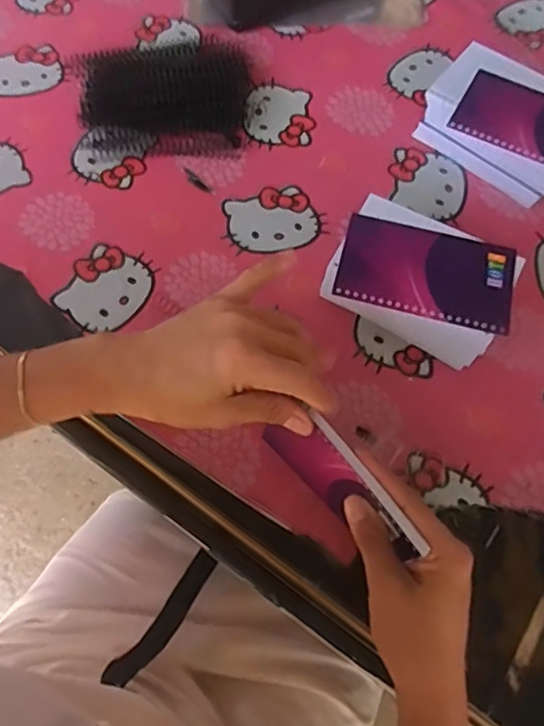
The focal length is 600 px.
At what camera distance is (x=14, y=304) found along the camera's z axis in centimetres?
49.5

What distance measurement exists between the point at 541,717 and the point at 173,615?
0.293 m

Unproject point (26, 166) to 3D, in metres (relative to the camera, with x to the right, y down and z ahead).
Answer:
(-0.236, -0.188, 0.560)

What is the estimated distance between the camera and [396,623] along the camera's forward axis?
1.169ft

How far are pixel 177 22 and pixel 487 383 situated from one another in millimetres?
511

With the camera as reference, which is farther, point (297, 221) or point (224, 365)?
point (297, 221)

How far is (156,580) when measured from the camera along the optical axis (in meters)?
0.578

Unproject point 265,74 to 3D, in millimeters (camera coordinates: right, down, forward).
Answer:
(-8, -303, 629)

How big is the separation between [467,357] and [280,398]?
0.554 ft

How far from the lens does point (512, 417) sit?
48.5cm

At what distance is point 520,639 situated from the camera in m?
0.416

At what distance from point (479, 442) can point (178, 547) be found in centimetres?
31.0

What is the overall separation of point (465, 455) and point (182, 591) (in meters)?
0.287

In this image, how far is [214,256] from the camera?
1.731 feet

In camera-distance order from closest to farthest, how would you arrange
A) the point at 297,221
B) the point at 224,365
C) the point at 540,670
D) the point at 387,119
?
the point at 224,365 → the point at 540,670 → the point at 297,221 → the point at 387,119

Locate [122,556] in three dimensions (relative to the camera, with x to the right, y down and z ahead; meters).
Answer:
(-0.151, 0.195, 0.591)

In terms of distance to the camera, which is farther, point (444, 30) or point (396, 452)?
point (444, 30)

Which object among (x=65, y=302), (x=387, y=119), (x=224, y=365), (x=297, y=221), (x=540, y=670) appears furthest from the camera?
(x=387, y=119)

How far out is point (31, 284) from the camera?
19.68 inches

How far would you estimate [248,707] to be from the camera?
1.740ft

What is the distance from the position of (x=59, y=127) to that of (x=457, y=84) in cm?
37.5

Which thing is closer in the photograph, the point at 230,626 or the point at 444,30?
the point at 230,626

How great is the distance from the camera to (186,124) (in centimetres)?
58.5
